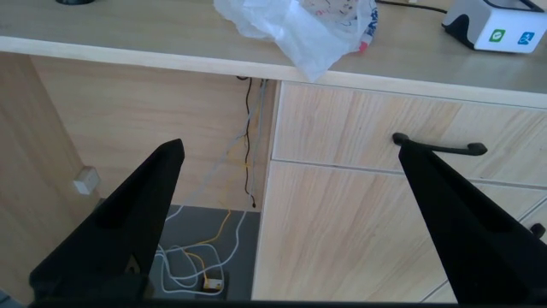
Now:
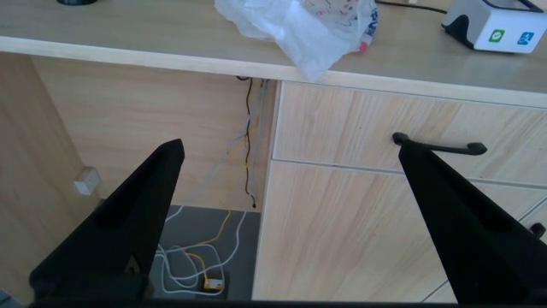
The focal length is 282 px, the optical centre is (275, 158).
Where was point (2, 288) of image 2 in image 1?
[2, 289]
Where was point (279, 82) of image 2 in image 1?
[279, 82]
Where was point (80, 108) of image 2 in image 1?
[80, 107]
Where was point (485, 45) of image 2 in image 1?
[485, 45]
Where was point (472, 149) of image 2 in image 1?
[472, 149]
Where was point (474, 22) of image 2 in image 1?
[475, 22]
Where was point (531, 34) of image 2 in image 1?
[531, 34]
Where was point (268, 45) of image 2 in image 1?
[268, 45]
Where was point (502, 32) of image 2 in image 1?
[502, 31]
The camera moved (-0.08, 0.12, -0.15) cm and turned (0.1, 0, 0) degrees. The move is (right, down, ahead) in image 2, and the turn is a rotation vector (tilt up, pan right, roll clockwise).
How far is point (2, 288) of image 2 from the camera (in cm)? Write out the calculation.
In image 1: (2, 289)
Lens distortion: small
Without the rotation = (2, 289) rotated by (-0.1, 0, 0) degrees = (2, 290)
Shift in y = 290 − 288 = 2 px, too small to triangulate
Depth ≈ 85.6 cm
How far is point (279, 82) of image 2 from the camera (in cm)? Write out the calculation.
In image 1: (279, 82)
Lens distortion: small
Without the rotation = (279, 82) rotated by (-0.1, 0, 0) degrees = (279, 83)
Shift in y = 83 − 82 = 1 px, too small to triangulate
Depth ≈ 36.4 cm
